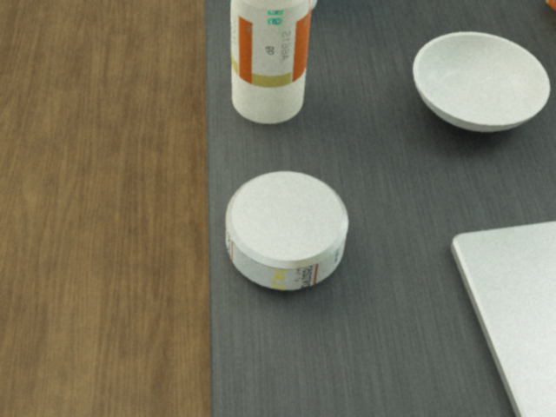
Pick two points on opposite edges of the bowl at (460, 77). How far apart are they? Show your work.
Real size ≈ 11.0 cm
Edges: (413, 65), (546, 99)
Apparent size = √((546 - 413)² + (99 - 65)²) = 137 px
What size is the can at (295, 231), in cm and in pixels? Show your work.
Real size ≈ 8.2 cm
Edges: (226, 231), (346, 231)
Apparent size = 346 - 226 = 120 px
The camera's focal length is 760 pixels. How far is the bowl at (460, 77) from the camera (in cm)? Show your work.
Distance from the camera = focal length × real size / apparent size = 760 × 11.0 / 137 = 61.0 cm
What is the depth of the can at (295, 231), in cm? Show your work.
Distance from the camera = focal length × real size / apparent size = 760 × 8.2 / 120 = 51.9 cm
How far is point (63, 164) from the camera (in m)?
1.616
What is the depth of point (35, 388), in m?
1.305
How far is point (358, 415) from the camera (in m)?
0.477
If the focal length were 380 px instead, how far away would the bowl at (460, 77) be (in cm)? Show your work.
Distance from the camera = focal length × real size / apparent size = 380 × 11.0 / 137 = 30.5 cm
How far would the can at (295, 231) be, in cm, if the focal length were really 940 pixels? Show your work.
Distance from the camera = focal length × real size / apparent size = 940 × 8.2 / 120 = 64.2 cm
